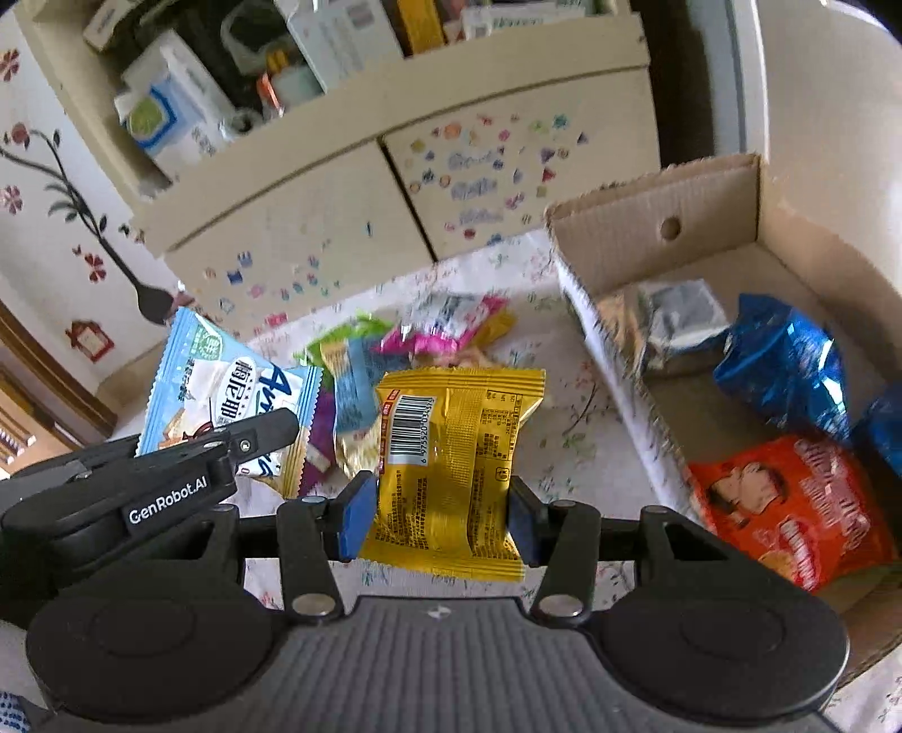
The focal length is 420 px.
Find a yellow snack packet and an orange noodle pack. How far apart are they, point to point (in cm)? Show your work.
Yellow snack packet: at (449, 423), depth ≈ 13.7 cm
Orange noodle pack: at (762, 510), depth ≈ 13.5 cm
Gap across the image ≈ 14.3 cm
Depth gap = 13.7 − 13.5 = 0.2 cm
Straight-line distance = √(gap across the image² + depth gap²) = √(14.3² + 0.2²) = 14.3 cm
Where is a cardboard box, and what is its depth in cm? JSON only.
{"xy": [715, 220], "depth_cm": 24.9}
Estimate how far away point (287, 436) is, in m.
0.186
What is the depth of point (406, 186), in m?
0.358
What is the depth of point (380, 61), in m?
0.276
